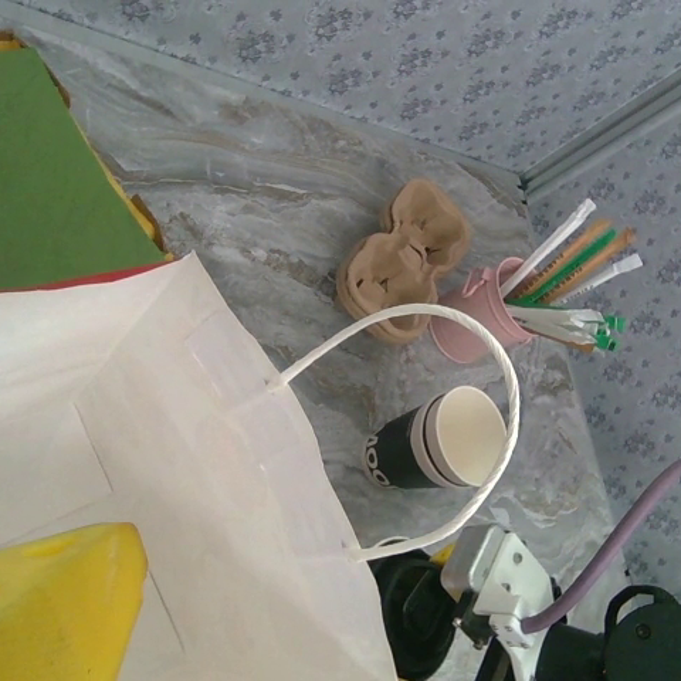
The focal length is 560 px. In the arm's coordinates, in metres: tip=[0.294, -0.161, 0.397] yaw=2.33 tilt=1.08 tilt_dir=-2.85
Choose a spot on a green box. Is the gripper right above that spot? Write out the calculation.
Green box: pixel (21, 170)
Where the gripper would land: (40, 596)
Offset right in the image ≈ -0.089 m
Offset up in the image ≈ 0.265 m
Image right, in the arm's axes = (cos(yaw), sin(yaw)) = (cos(2.33), sin(2.33)) = (-0.688, 0.725)
Image up, in the arm's axes = (-sin(yaw), cos(yaw)) = (-0.725, -0.688)
Move = offset right × image right + offset up × image up = -0.089 × (-0.688, 0.725) + 0.265 × (-0.725, -0.688) = (-0.131, -0.247) m
Target = tip + move = (0.294, -0.161) + (-0.131, -0.247) = (0.163, -0.408) m
Length of the move = √((-0.131)² + (-0.247)²) = 0.280 m
Lined up (within 0.02 m)? 0.280 ≥ 0.02, so no
